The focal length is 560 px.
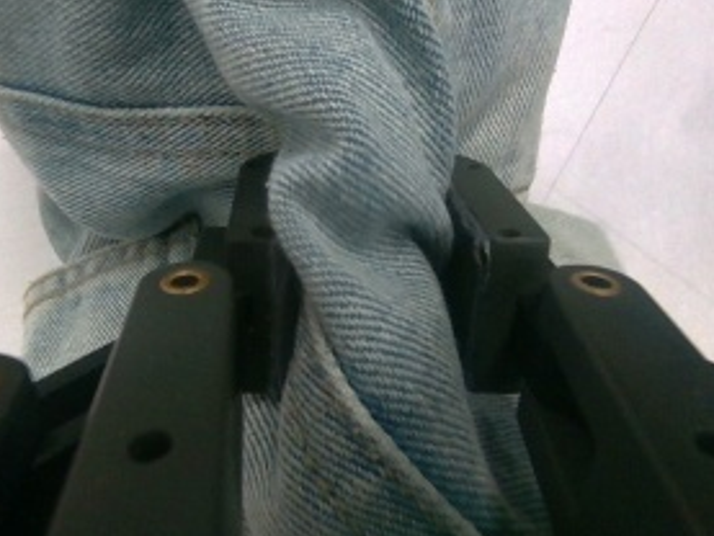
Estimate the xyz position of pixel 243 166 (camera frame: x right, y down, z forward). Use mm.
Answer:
(-21, -19, 101)

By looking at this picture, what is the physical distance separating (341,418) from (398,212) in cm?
3.2

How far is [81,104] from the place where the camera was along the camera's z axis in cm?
9.6

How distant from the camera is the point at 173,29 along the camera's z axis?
8.9 centimetres

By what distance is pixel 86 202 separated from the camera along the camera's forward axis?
111 mm

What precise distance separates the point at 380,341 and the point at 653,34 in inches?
10.24

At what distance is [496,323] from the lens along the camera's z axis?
88 millimetres

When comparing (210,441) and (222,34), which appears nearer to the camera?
(210,441)

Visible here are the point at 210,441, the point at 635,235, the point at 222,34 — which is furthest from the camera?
the point at 635,235

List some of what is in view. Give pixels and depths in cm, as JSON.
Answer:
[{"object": "jeans", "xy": [357, 99], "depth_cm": 8.0}]

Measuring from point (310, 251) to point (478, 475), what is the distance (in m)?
0.039

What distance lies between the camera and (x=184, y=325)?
0.069 metres

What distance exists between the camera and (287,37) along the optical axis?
3.11 inches

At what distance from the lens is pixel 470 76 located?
107 millimetres

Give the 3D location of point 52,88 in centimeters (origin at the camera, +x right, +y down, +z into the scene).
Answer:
(-5.4, -3.2, 9.4)

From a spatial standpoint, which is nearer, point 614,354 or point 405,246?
point 614,354

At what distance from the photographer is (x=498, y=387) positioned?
93 mm

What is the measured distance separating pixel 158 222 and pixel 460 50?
70 mm
